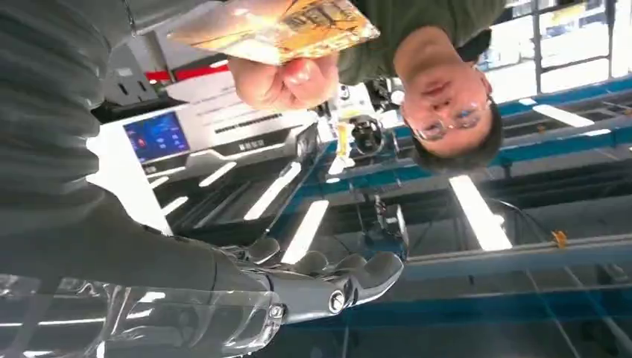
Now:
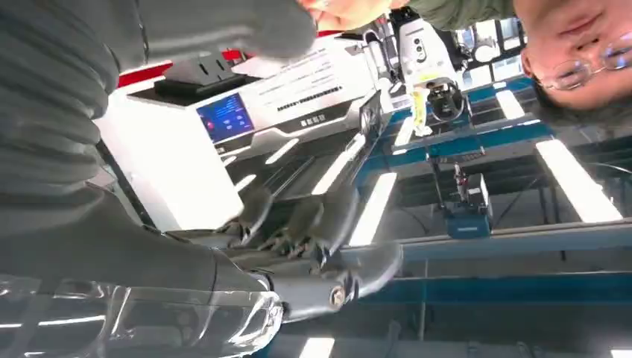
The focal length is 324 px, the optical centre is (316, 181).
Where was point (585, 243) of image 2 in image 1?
[483, 268]
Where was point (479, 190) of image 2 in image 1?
[396, 220]
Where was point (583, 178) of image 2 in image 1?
[485, 211]
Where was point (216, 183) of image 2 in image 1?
[140, 205]
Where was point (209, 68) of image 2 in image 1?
[129, 88]
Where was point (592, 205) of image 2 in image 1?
[490, 235]
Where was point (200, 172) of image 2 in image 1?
[122, 193]
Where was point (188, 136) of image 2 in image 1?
[111, 154]
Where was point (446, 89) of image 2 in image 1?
[367, 125]
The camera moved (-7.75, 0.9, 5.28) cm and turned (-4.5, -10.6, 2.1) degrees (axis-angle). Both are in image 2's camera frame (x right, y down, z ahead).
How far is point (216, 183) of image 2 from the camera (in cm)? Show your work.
Same point in image 1: (140, 205)
Lens distortion: small
With the camera's turn undone = (140, 205) rotated by (4.5, 10.6, -2.1) degrees = (212, 183)
Shift in x = 212 - 216 = -4 px, too small to triangulate
Depth ≈ 399.3 cm
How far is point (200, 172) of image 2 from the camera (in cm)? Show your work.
Same point in image 1: (122, 193)
Lens distortion: small
With the camera's turn undone = (122, 193) rotated by (4.5, 10.6, -2.1) degrees = (196, 173)
Shift in x = 196 - 200 = -4 px, too small to triangulate
Depth ≈ 383.4 cm
